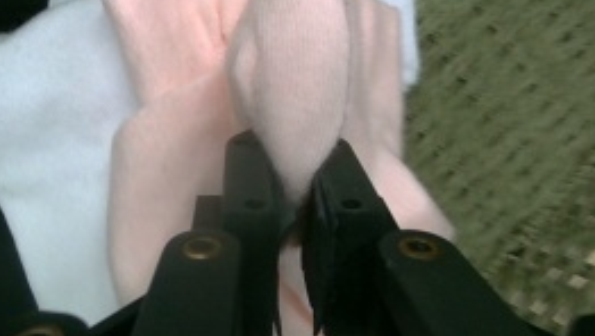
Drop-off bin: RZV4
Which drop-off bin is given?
Bin RZV4
Find the distance between the point seen at (10, 114) and the camera. Report lengths in mm. Leave out the unit.
119
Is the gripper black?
Yes, the gripper is black.
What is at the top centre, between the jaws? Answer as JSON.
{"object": "pale pink fabric"}
Let me know whether pixel (521, 207) is farther from the camera than 100 millimetres. Answer yes or no.
Yes
Estimate the camera's range to the pink sock seen at (289, 80). Report lengths in mm. Leave out the unit.
91
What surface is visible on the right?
A green, textured woven surface
